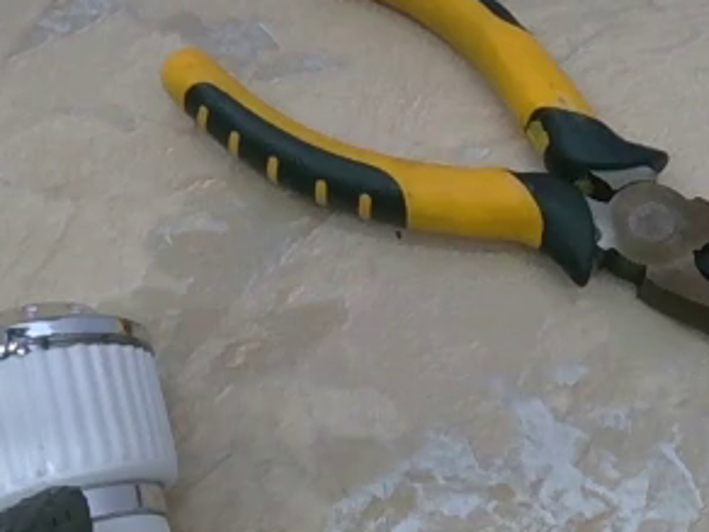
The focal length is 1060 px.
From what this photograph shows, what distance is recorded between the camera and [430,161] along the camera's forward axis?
0.734 feet

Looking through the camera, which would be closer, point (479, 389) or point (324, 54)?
point (479, 389)

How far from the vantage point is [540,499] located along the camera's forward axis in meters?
0.188

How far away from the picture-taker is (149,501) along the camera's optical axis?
0.556 feet

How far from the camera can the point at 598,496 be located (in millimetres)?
188

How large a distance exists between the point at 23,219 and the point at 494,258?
0.097m

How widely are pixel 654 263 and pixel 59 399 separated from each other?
110mm

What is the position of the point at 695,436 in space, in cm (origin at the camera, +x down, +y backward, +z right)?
(3.2, -19.2, 6.4)

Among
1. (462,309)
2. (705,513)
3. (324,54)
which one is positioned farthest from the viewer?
(324,54)

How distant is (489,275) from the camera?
0.210 meters

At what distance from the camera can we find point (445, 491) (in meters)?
0.189

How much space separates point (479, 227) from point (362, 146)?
3.6cm

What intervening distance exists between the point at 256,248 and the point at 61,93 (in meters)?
0.060

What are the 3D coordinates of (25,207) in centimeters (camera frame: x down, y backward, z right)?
(-1.2, -22.2, -6.7)

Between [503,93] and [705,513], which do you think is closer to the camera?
[705,513]

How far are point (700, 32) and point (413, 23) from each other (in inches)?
2.58

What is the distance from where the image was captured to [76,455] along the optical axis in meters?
0.160

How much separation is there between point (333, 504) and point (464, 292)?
0.050 metres

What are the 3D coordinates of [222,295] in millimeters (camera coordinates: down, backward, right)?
(6, -211, -26)

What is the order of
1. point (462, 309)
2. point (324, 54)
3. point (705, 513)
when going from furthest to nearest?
point (324, 54), point (462, 309), point (705, 513)

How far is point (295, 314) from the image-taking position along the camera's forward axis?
0.682 ft

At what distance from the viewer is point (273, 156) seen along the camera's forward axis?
20.9 cm
